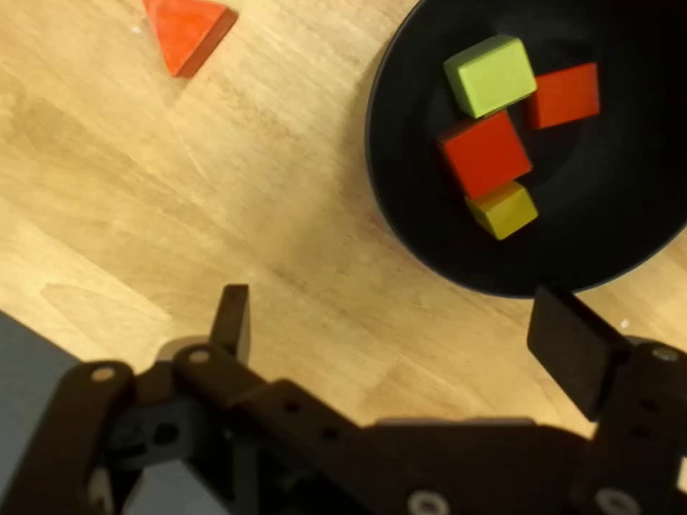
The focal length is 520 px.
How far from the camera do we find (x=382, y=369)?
0.37m

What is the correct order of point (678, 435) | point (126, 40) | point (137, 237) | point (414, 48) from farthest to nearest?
point (137, 237)
point (126, 40)
point (414, 48)
point (678, 435)

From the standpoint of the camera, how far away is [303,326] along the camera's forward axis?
14.08 inches

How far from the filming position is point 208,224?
333 mm

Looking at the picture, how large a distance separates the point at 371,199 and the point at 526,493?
0.851 ft

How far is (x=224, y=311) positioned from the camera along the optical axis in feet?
0.44

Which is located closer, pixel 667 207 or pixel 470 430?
pixel 470 430

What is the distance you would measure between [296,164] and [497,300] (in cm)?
15.9

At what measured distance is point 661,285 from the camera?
354 mm

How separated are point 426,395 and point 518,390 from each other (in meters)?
0.06

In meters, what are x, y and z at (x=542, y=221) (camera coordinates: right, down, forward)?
(0.118, -0.022, 0.325)

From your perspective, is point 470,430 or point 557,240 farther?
point 557,240

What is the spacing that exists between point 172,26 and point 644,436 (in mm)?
262

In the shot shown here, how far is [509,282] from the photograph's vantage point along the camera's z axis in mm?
289

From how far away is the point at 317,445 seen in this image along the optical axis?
81 mm

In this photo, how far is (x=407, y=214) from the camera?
0.29 metres

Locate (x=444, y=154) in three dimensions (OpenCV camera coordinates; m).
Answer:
(0.056, -0.058, 0.303)

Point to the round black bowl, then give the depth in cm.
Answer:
[650,172], 29.5 cm
